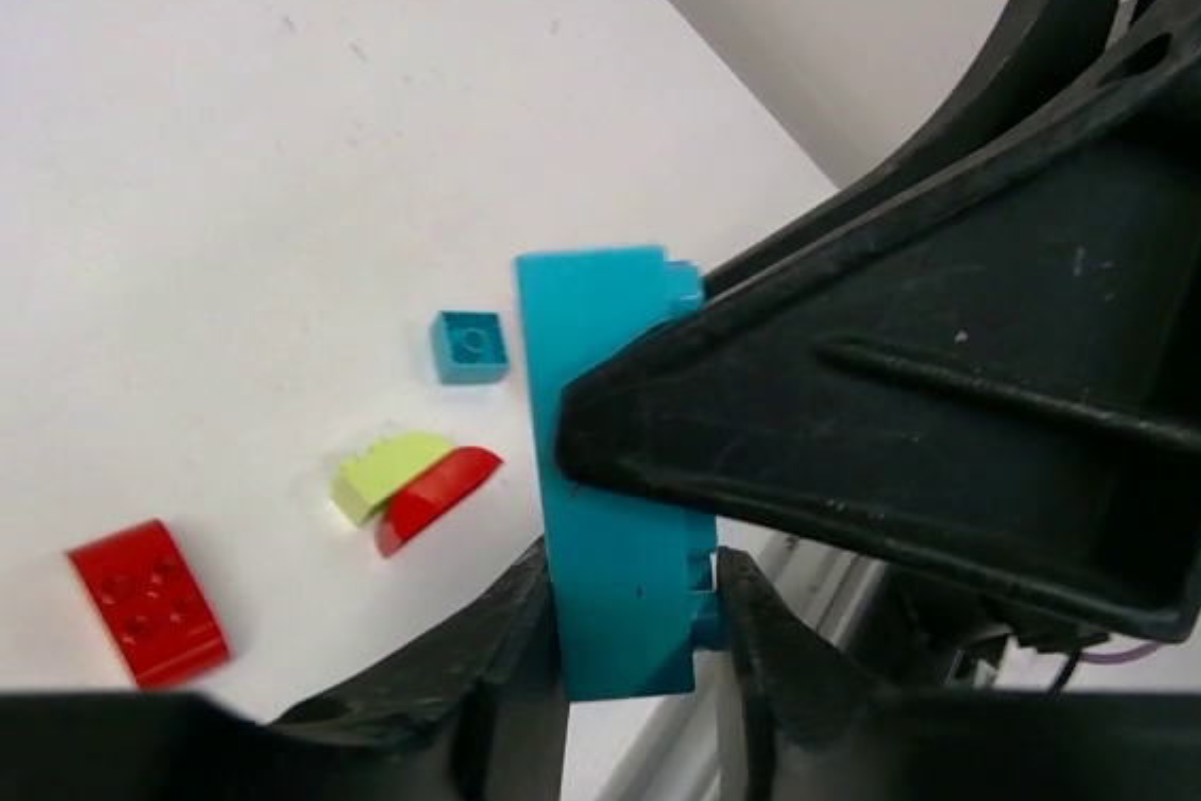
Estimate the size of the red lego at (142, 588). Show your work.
Physical size ≈ 5.9 cm
Endpoints: (113, 534), (190, 676)
Apparent size = √((190 − 113)² + (676 − 534)²) = 162 px
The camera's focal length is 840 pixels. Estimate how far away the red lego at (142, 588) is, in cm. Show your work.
Depth = focal length × physical size ÷ apparent size = 840 × 5.9 ÷ 162 = 30.6 cm
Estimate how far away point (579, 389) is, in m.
0.101
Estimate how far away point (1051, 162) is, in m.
0.094
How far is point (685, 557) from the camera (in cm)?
11.6
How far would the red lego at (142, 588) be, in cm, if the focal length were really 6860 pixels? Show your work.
Depth = focal length × physical size ÷ apparent size = 6860 × 5.9 ÷ 162 = 249.8 cm
